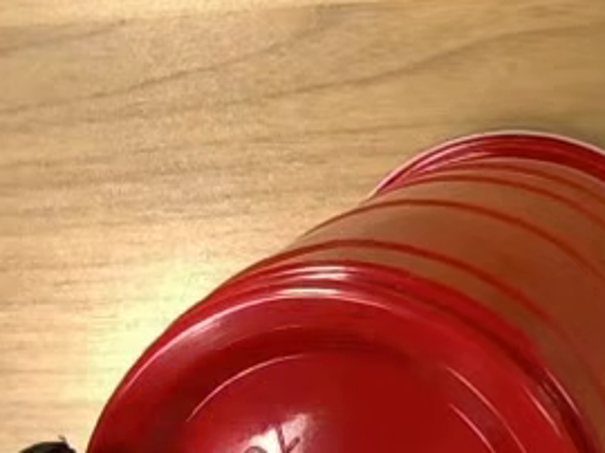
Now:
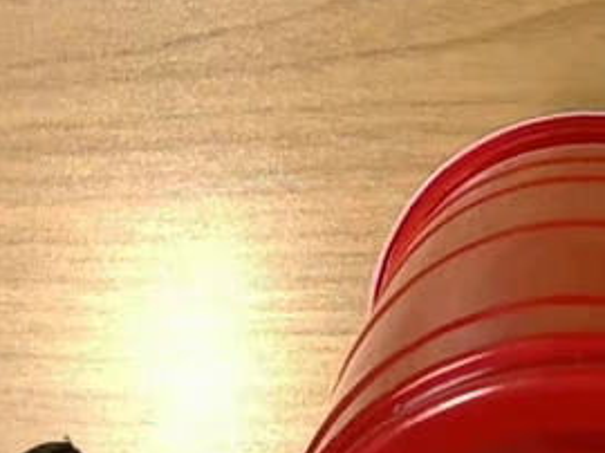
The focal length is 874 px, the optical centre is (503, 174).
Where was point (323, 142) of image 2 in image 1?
[273, 168]
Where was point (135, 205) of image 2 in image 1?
[109, 231]
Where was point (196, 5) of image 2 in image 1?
[158, 52]
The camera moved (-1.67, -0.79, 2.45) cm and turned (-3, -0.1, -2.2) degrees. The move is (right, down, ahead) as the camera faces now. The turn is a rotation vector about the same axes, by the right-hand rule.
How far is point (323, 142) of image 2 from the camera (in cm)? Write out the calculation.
Match in image 1: (273, 168)
Lens distortion: small
With the camera's turn undone = (273, 168) rotated by (3, 0.1, 2.2) degrees = (275, 113)
Disparity in x = 275 − 323 = -48 px
Pixels from centre = 275 − 503 = -228 px
Depth = (focal length × move right − pixels from centre × move ahead) ÷ disparity = (874 × (-1.67) − (-228) × 2.45) ÷ (-48) = (-1459.58 − (-558.6)) ÷ (-48) = -900.98 ÷ (-48) = 18.8 cm
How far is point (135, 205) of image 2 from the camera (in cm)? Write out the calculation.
Match in image 1: (109, 231)
Lens distortion: small
With the camera's turn undone = (109, 231) rotated by (3, 0.1, 2.2) degrees = (110, 170)
Disparity in y = 170 − 205 = -35 px
Pixels from centre = 170 − 174 = -4 px
Depth = (focal length × move down − pixels from centre × move ahead) ÷ disparity = (874 × (-0.79) − (-4) × 2.45) ÷ (-35) = (-690.46 − (-9.8)) ÷ (-35) = -680.66 ÷ (-35) = 19.4 cm
